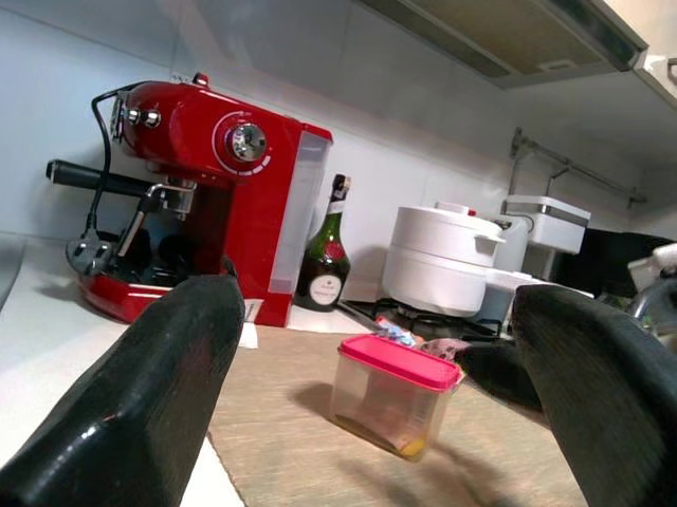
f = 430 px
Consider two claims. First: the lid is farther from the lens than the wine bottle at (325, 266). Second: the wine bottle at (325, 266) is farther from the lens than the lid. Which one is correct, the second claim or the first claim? the second claim
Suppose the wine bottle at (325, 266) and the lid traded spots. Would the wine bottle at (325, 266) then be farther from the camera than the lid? no
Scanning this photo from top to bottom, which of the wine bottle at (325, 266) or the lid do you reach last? the lid
